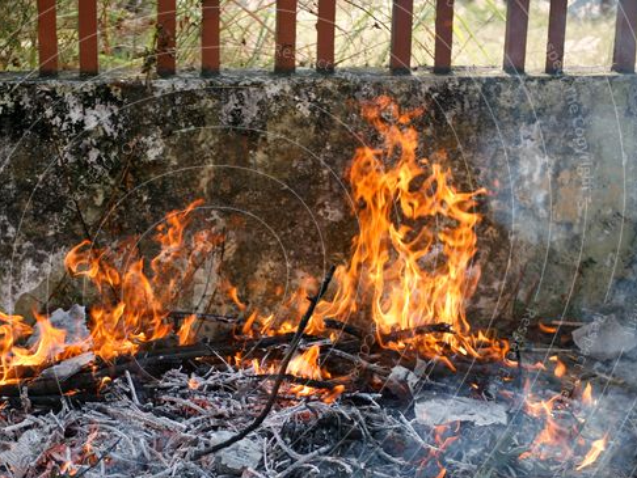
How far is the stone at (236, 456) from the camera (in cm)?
408.6
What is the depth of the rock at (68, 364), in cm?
450.4
